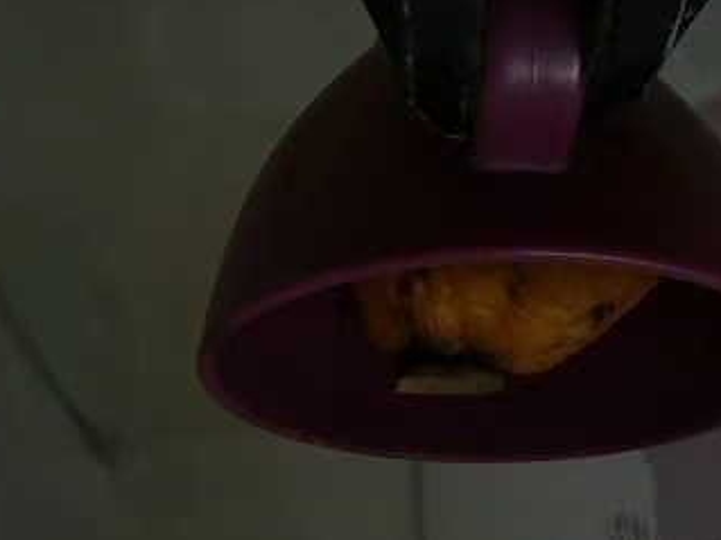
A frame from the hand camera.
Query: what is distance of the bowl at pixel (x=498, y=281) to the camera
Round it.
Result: Roughly 14 cm
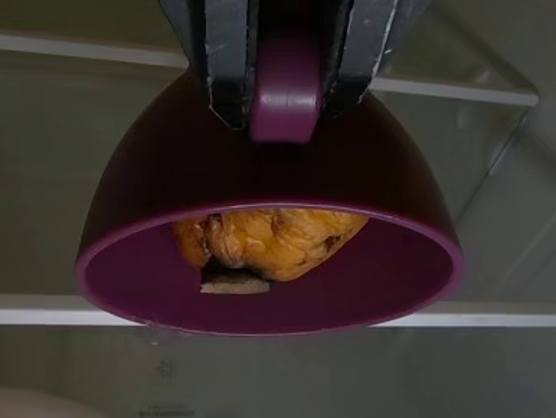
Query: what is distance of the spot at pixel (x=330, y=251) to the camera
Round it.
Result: Roughly 17 cm
